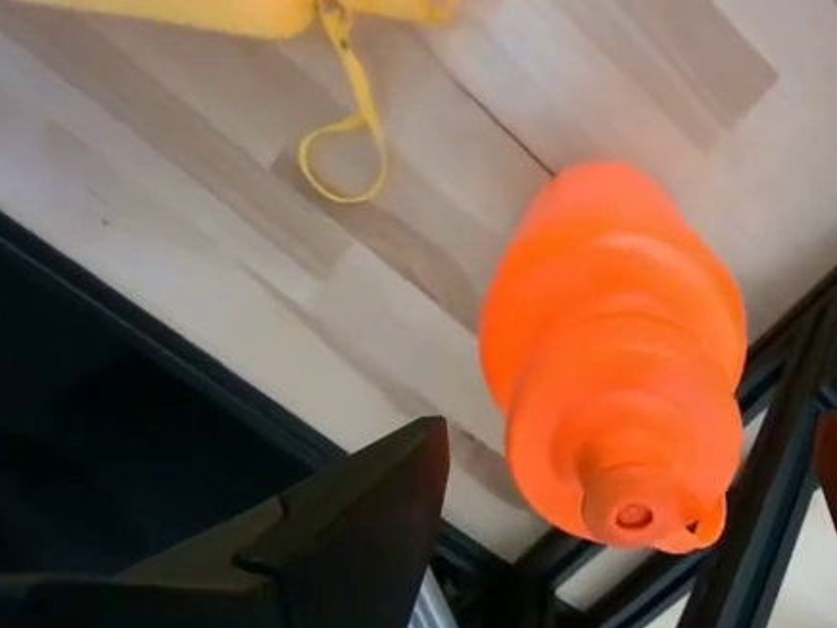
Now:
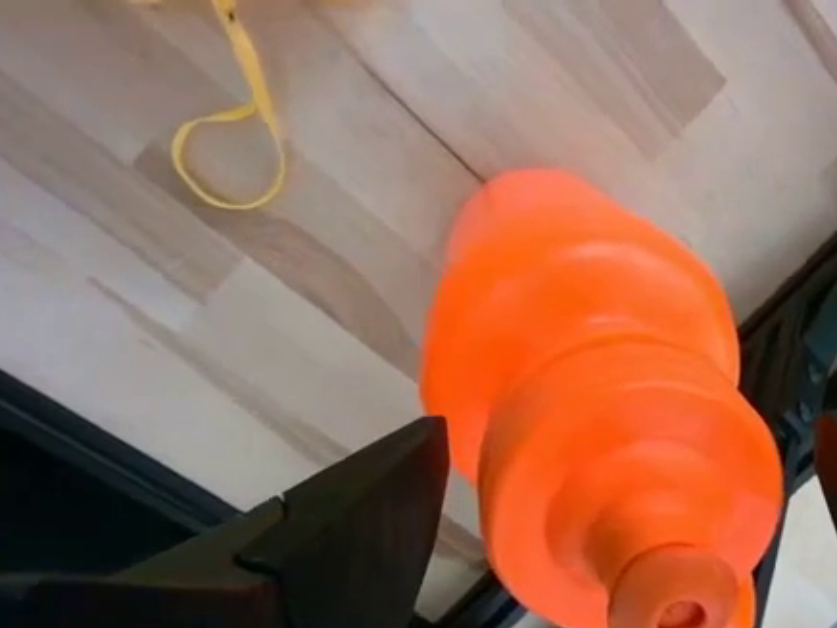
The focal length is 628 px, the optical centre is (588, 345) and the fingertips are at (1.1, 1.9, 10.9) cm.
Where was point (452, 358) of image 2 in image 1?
[501, 326]
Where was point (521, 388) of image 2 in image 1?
[540, 349]
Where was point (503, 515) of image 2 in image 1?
[519, 440]
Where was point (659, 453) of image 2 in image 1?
[633, 398]
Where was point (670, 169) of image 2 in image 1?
[723, 161]
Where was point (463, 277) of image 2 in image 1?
[514, 261]
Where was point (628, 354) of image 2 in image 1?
[621, 325]
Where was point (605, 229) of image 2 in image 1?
[632, 222]
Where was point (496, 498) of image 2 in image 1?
[514, 427]
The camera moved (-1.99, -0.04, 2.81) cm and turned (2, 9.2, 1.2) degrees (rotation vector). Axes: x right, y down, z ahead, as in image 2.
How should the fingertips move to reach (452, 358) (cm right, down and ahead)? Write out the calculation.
Same point in image 1: (501, 326)
Lens distortion: small
Without the rotation = (501, 326) rotated by (-2, -9.2, -1.2) degrees = (395, 351)
Disparity in x = 395 - 452 = -57 px
Pixels from centre = 395 - 588 = -193 px
Depth = (focal length · move right - pixels from centre · move ahead) / disparity = (628 · (-1.99) - (-193) · 2.81) / (-57) = (-1249.72 - (-542.33)) / (-57) = -707.39 / (-57) = 12.4 cm
Right of the camera = (x - centre x) · depth / focal length = (452 - 588) · 12.4 / 628 = -2.7 cm
Down from the camera = (y - centre y) · depth / focal length = (358 - 345) · 12.4 / 628 = 0.3 cm
From the fingertips = (right, down, depth) - fingertips = (-2.7, 0.3, 12.4) - (1.1, 1.9, 10.9) = (-3.8, -1.6, 1.5) cm
Between the fingers? no
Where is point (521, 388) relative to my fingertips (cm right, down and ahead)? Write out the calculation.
Same point in image 1: (540, 349)
Lens distortion: small
Without the rotation = (540, 349) rotated by (-2, -9.2, -1.2) degrees = (437, 373)
Disparity in x = 437 - 521 = -84 px
Pixels from centre = 437 - 588 = -151 px
Depth = (focal length · move right - pixels from centre · move ahead) / disparity = (628 · (-1.99) - (-151) · 2.81) / (-84) = (-1249.72 - (-424.31)) / (-84) = -825.41 / (-84) = 9.8 cm
Right of the camera = (x - centre x) · depth / focal length = (521 - 588) · 9.8 / 628 = -1.0 cm
Down from the camera = (y - centre y) · depth / focal length = (388 - 345) · 9.8 / 628 = 0.7 cm
From the fingertips = (right, down, depth) - fingertips = (-1.0, 0.7, 9.8) - (1.1, 1.9, 10.9) = (-2.1, -1.2, -1.1) cm
Between the fingers? maybe
